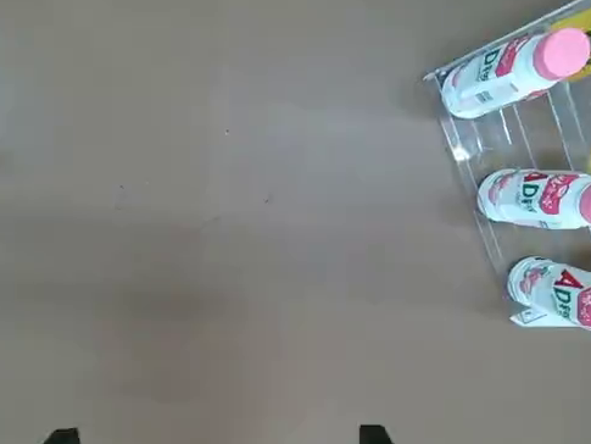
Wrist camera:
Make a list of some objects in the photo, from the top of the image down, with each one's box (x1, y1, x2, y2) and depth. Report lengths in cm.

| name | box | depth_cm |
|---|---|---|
| white bottle pink cap | [533, 28, 591, 81] | 39.8 |
| white round container | [441, 28, 591, 118] | 42.4 |

